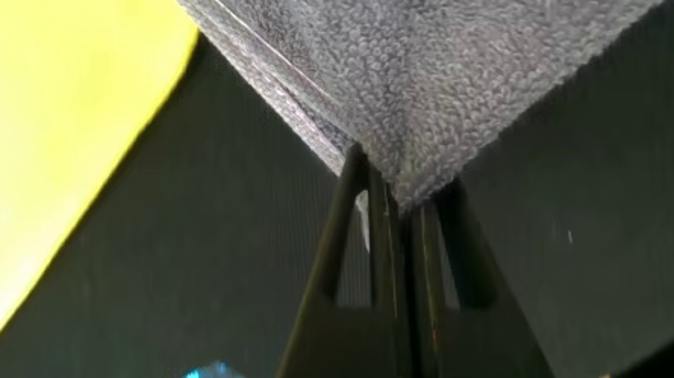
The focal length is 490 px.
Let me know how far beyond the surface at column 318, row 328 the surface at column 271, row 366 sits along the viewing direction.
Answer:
0.15 m
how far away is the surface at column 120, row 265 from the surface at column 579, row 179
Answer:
0.19 m
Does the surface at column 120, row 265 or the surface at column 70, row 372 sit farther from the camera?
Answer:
the surface at column 70, row 372
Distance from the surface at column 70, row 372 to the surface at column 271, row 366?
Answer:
0.11 m
